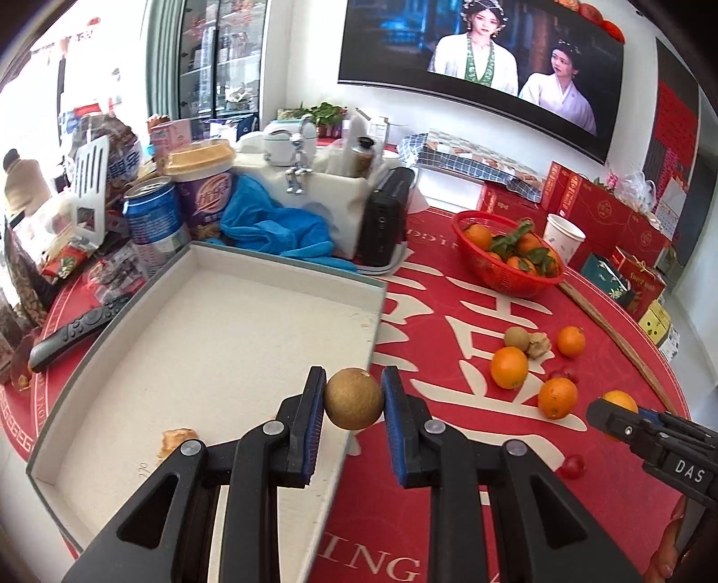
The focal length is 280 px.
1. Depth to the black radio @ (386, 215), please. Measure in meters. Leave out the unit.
0.27
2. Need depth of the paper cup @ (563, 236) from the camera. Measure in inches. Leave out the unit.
13
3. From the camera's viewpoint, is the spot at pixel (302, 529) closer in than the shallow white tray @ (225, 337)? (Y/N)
Y
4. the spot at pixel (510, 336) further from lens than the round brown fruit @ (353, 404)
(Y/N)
Y
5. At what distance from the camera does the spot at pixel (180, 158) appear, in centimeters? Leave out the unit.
21
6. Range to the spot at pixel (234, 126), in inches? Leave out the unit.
56
